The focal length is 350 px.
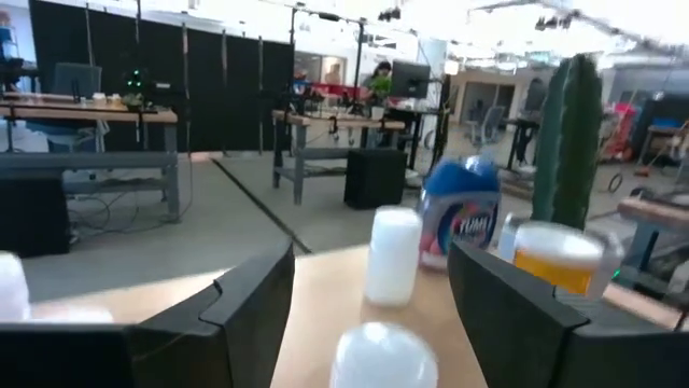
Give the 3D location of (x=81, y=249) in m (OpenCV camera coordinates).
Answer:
(-1.675, 0.332, 2.178)

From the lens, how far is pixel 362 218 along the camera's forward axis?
3.178 m

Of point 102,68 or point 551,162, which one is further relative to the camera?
point 102,68

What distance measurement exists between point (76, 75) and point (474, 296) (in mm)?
3728

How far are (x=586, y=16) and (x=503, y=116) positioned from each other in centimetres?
156.7

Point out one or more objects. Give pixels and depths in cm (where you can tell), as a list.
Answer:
- white-capped clear bottle (383,356)
- white bottle (392,253): 22.6 cm
- blue jar (461,220): 27.4 cm
- orange bottle (554,259): 19.3 cm

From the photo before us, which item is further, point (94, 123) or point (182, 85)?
point (182, 85)

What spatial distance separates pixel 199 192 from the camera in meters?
3.413

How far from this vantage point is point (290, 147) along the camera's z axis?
3833mm

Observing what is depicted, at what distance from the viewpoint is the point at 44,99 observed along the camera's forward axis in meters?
2.340

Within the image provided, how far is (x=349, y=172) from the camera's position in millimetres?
3363

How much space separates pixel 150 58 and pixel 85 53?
58.7 centimetres

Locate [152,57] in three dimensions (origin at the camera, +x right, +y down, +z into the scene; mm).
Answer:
(-2163, -1550, 3848)

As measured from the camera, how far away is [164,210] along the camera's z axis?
281.8cm

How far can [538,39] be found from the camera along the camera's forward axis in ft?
15.641

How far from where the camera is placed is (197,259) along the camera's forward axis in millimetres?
2208

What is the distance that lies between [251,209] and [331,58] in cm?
248.7
